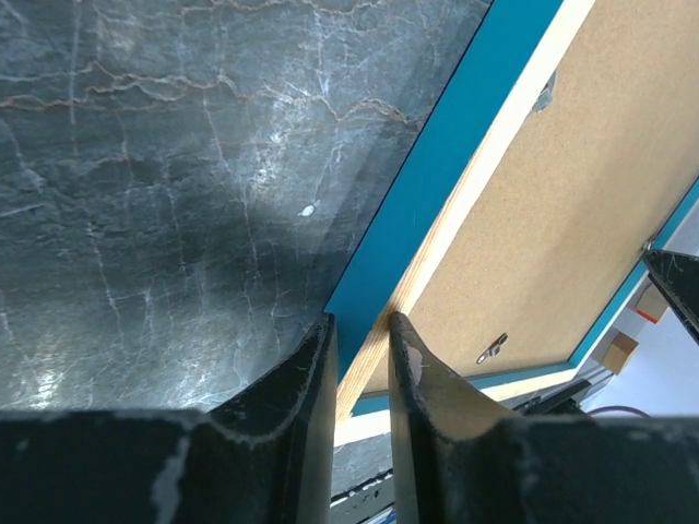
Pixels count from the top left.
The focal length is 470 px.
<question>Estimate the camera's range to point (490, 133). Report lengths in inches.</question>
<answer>5.2 in</answer>
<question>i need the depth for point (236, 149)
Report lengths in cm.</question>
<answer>10.4 cm</answer>
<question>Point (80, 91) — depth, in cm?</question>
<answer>8.0 cm</answer>
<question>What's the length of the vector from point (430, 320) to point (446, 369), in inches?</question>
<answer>3.9 in</answer>
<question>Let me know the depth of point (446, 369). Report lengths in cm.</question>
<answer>9.6 cm</answer>
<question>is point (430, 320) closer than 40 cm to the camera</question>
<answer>yes</answer>
